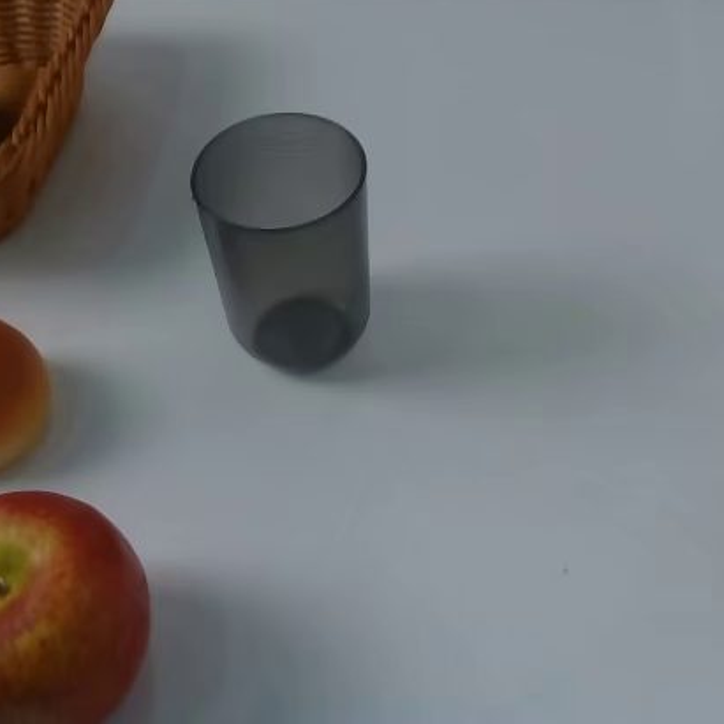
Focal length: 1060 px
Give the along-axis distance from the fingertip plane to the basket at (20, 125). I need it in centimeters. 38.6 centimeters.
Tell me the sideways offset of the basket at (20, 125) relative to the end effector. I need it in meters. Left 0.138 meters.
